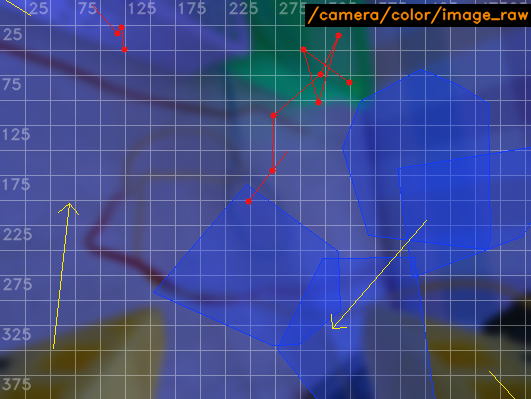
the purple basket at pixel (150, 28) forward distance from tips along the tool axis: 0.204 m.
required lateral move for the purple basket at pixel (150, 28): Left.
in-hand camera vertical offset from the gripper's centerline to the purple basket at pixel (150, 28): Up by 0.082 m.
